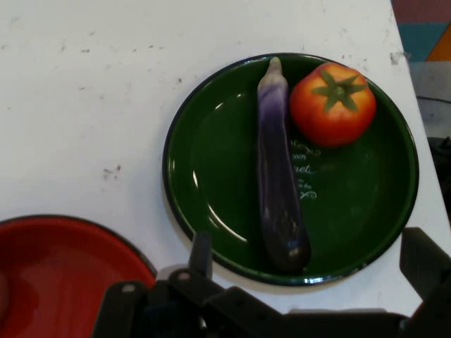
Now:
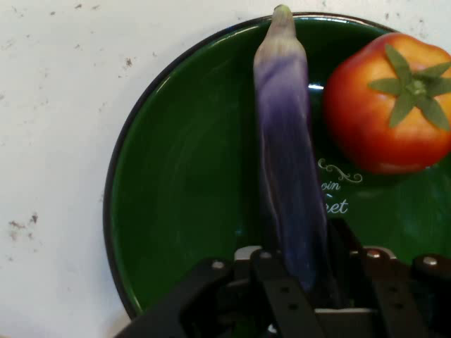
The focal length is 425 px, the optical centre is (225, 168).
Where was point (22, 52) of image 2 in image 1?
[114, 72]
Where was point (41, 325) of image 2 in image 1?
[120, 228]
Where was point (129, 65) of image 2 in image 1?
[180, 81]
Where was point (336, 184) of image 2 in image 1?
[304, 155]
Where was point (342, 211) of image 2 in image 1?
[307, 171]
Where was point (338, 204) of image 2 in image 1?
[304, 167]
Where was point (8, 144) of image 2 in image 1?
[105, 125]
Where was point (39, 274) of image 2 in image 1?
[120, 199]
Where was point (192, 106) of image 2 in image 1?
[217, 106]
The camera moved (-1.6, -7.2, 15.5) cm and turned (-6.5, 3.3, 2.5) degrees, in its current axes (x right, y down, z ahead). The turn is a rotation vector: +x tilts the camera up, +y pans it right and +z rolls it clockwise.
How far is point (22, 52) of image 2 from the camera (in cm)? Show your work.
Match in image 1: (114, 72)
Lens distortion: small
With the camera's turn undone = (114, 72) rotated by (6.5, -3.3, -2.5) degrees = (78, 23)
Disparity in x = 78 − 22 = 56 px
Pixels from centre = 78 − 225 = -147 px
Depth = (focal length × move right − pixels from centre × move ahead) / disparity = (425 × (-1.6) − (-147) × 15.5) / 56 = (-680 − (-2278.5)) / 56 = 1598.5 / 56 = 28.5 cm
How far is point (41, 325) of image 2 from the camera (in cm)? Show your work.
Match in image 1: (120, 228)
Lens distortion: small
With the camera's turn undone = (120, 228) rotated by (6.5, -3.3, -2.5) degrees = (97, 185)
Disparity in y = 185 − 325 = -140 px
Pixels from centre = 185 − 168 = 17 px
Depth = (focal length × move down − pixels from centre × move ahead) / disparity = (425 × (-7.2) − 17 × 15.5) / (-140) = (-3060 − 263.5) / (-140) = -3323.5 / (-140) = 23.7 cm
